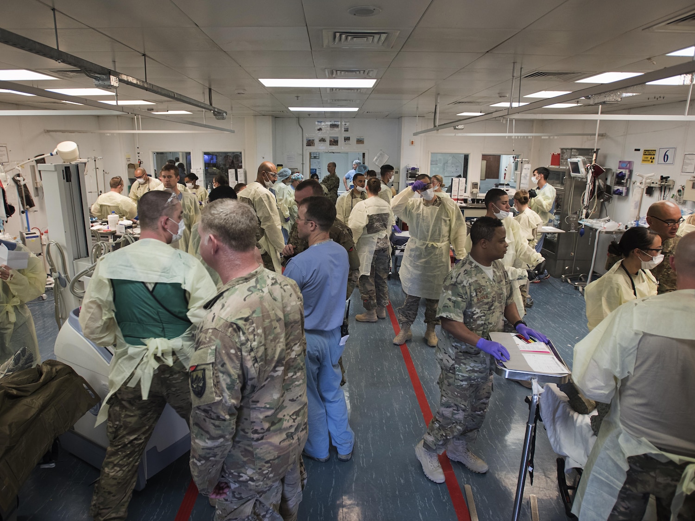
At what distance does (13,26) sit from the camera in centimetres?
314

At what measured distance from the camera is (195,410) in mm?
1432

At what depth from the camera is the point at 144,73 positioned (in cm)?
500

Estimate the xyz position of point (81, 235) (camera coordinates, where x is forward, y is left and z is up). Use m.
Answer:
(3.72, 2.49, 0.24)

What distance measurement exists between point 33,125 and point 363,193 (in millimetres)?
7129

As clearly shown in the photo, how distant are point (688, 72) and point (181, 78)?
534 centimetres

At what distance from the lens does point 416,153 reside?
1161 centimetres

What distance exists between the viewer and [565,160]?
980 cm

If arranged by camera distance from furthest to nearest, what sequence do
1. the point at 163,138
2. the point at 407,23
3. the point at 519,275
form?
1. the point at 163,138
2. the point at 519,275
3. the point at 407,23

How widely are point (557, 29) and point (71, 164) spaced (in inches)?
167

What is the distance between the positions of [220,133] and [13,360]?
33.6ft

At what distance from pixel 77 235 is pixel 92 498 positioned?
7.70ft

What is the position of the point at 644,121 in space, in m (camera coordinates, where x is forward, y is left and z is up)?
(9.13, -6.38, 3.00)

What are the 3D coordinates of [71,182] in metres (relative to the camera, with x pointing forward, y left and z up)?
(3.55, 2.47, 0.70)

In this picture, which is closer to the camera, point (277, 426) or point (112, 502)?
point (277, 426)

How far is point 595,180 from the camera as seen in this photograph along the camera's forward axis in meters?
7.40

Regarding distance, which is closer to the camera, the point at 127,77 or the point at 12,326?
the point at 12,326

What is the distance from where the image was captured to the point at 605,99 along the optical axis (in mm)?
3683

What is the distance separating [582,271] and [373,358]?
4.90 m

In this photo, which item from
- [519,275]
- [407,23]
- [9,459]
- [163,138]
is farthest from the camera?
[163,138]

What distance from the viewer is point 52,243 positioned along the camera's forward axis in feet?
11.9

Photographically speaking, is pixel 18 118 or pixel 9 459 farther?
pixel 18 118

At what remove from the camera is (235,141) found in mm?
11625
